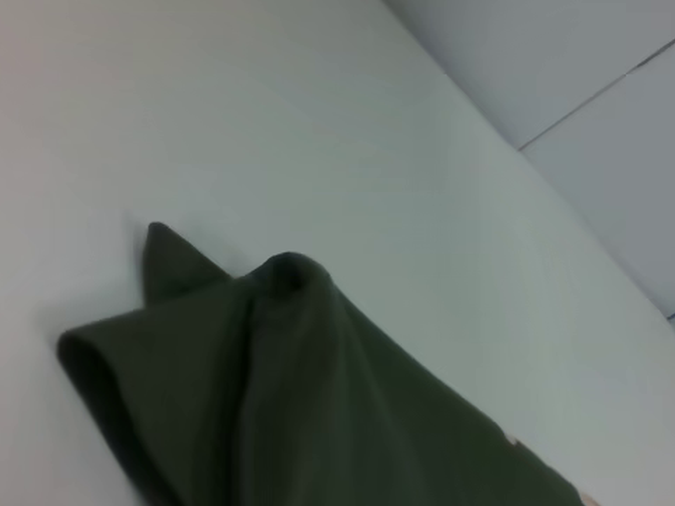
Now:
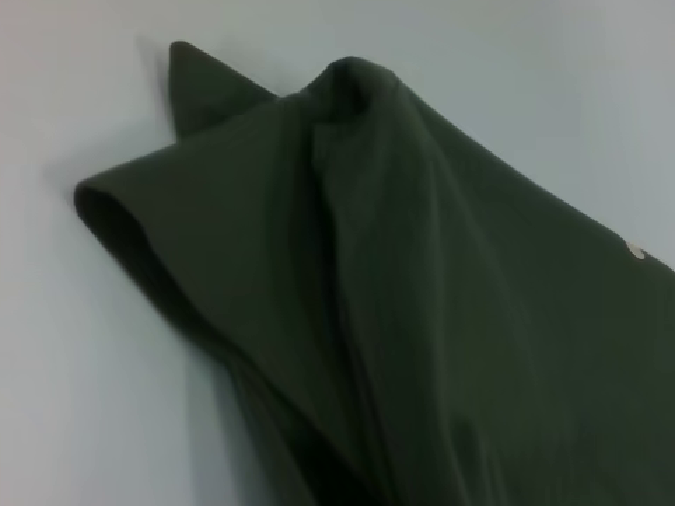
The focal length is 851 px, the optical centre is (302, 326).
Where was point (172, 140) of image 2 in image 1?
[142, 305]
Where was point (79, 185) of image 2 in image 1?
[64, 334]
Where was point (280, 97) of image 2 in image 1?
[232, 278]
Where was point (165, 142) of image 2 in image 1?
[136, 305]
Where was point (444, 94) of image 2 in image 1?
[365, 287]
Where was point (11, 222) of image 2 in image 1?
[3, 360]
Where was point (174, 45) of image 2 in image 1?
[152, 225]
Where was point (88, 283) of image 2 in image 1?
[58, 420]
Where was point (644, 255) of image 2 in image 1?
[516, 442]
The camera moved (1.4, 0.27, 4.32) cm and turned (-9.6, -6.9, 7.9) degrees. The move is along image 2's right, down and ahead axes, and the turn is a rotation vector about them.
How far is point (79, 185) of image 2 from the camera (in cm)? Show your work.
Match in image 1: (64, 334)
Lens distortion: small
Corrected for the turn = (64, 334) rotated by (9.6, 6.9, -7.9) degrees = (163, 218)
Disparity in x = 163 - 79 = 84 px
Pixels from centre = 163 - 302 = -139 px
Depth = (focal length * move right - pixels from centre * move ahead) / disparity = (851 * 1.4 - (-139) * 4.32) / 84 = (1191.4 - (-600.48)) / 84 = 1791.88 / 84 = 21.3 cm
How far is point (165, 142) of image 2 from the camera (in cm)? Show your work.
Match in image 1: (136, 305)
Lens distortion: small
Corrected for the turn = (136, 305) rotated by (9.6, 6.9, -7.9) degrees = (227, 178)
Disparity in x = 227 - 165 = 62 px
Pixels from centre = 227 - 302 = -75 px
Depth = (focal length * move right - pixels from centre * move ahead) / disparity = (851 * 1.4 - (-75) * 4.32) / 62 = (1191.4 - (-324)) / 62 = 1515.4 / 62 = 24.4 cm
